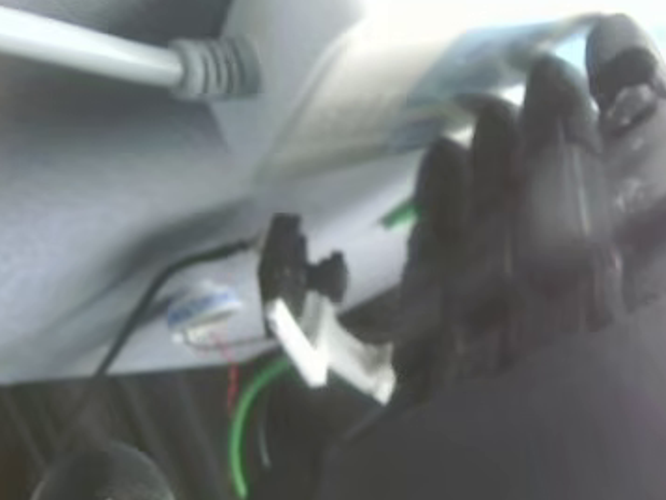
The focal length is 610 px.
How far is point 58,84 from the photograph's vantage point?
0.481 feet

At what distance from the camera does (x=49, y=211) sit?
0.200 m

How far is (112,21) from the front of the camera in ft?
0.436

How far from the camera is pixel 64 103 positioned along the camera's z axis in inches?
6.04

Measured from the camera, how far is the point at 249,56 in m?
0.133
